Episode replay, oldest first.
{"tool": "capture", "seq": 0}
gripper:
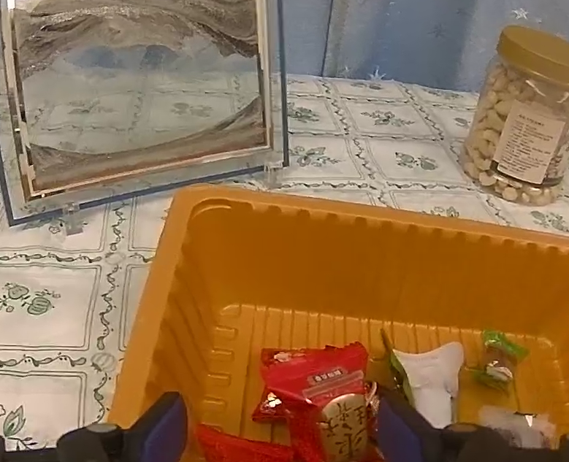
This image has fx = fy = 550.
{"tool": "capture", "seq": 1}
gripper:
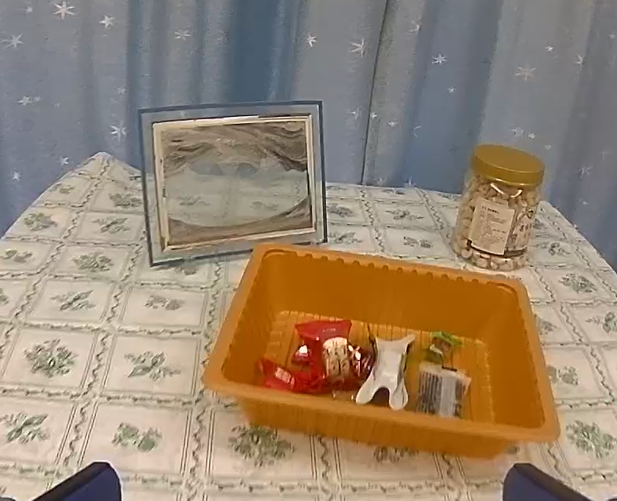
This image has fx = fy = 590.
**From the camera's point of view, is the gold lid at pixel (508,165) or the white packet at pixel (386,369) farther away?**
the gold lid

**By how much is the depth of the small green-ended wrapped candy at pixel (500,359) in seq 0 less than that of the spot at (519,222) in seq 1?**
401 millimetres

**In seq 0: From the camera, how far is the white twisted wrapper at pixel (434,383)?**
260 millimetres

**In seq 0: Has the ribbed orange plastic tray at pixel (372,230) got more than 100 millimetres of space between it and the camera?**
yes

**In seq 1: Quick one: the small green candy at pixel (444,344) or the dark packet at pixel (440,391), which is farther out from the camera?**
the small green candy

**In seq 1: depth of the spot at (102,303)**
577 millimetres

